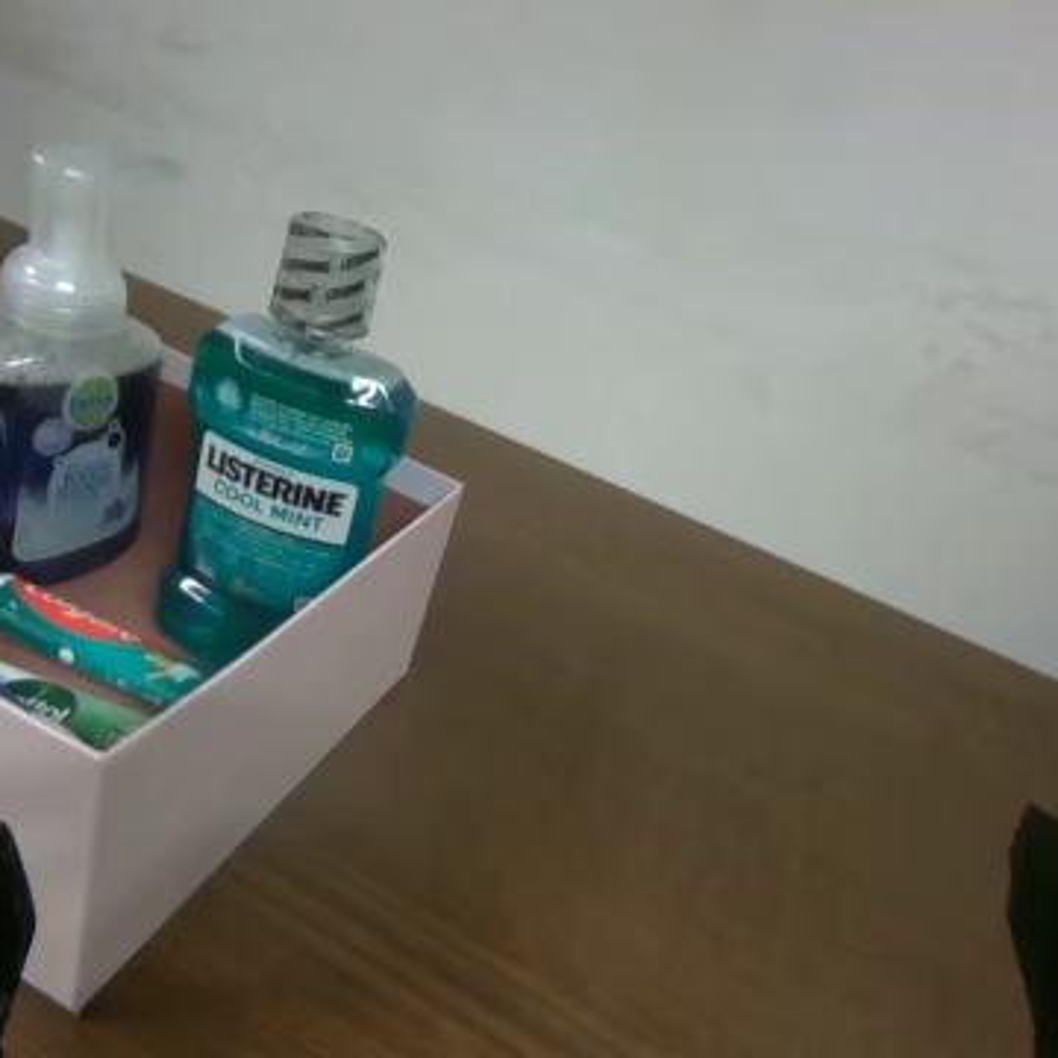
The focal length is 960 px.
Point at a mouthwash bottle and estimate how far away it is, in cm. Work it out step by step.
Position in the image: (301, 401)
Opposite edges: (196, 428), (396, 459)
Apparent size = sqrt((396 - 196)^2 + (459 - 428)^2) = 202 px
Physical size: about 7.1 cm
Depth = focal length * physical size / apparent size = 960 * 7.1 / 202 = 33.7 cm
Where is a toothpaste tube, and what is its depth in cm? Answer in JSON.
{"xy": [7, 603], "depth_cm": 34.5}
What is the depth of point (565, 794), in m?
0.370
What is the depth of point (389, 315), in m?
0.669
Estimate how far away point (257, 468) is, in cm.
32.5
